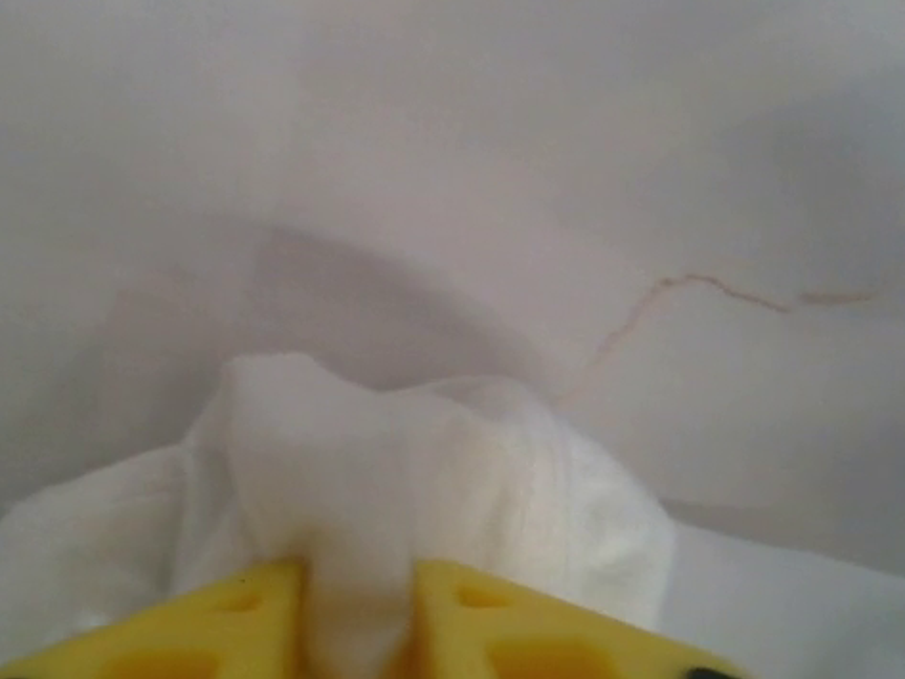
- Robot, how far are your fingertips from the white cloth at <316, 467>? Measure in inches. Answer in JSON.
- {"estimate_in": 0.7}
